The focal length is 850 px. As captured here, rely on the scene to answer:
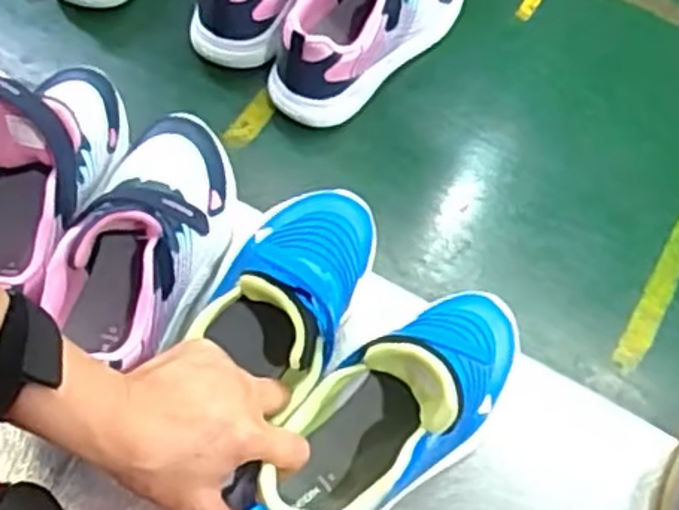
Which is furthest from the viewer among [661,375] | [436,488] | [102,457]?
[661,375]

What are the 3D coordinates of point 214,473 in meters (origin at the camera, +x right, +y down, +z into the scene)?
(-0.067, 0.117, 0.459)

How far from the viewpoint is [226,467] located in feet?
1.512

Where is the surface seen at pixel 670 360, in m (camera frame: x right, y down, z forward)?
(0.245, 0.078, 0.639)

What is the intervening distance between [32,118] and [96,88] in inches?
3.95

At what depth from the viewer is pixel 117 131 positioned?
2.070 ft

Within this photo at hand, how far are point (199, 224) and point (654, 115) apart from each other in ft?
1.391

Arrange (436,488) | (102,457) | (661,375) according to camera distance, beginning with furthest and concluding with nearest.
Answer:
(661,375)
(436,488)
(102,457)

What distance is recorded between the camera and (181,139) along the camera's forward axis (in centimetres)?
61.3

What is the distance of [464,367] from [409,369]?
7.0 cm

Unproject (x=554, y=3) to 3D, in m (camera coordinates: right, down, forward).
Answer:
(0.197, -0.231, 0.785)

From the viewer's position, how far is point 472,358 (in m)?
0.552

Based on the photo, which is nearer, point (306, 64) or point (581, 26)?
point (306, 64)

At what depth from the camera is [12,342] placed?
16.31 inches

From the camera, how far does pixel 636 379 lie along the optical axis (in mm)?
634

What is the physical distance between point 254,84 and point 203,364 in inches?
12.89

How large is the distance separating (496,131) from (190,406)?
14.84 inches

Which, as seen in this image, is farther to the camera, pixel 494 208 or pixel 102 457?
pixel 494 208

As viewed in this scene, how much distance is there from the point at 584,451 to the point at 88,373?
33.1 cm

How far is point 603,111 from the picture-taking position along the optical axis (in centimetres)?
72.9

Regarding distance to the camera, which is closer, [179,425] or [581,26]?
[179,425]

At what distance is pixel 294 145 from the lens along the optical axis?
71.2 cm

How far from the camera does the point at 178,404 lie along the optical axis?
1.516 feet
